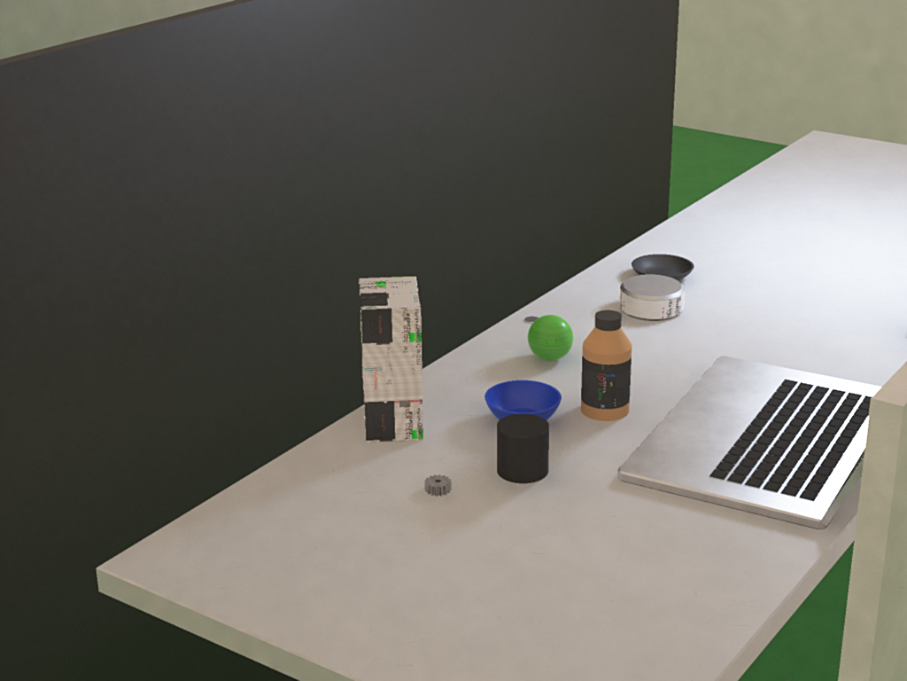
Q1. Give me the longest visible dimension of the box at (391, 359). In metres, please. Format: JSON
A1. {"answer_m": 0.18}

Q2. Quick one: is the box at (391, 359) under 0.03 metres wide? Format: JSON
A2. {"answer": false}

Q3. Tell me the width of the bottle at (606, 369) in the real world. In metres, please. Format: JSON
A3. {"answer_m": 0.05}

